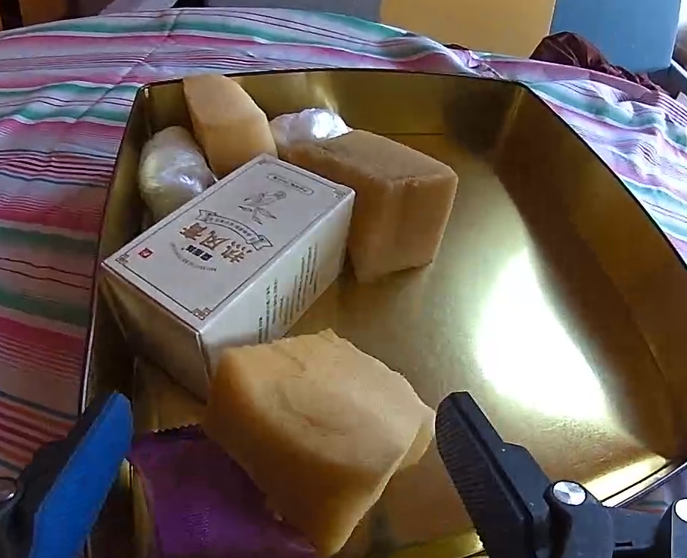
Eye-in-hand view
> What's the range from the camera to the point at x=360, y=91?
28.9 cm
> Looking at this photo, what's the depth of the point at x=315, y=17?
43.8 cm
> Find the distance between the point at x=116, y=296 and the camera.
15.1 cm
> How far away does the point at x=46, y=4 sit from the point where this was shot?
84.2 cm
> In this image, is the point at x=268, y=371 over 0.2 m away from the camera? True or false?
False
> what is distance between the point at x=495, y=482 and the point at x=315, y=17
48.0 cm
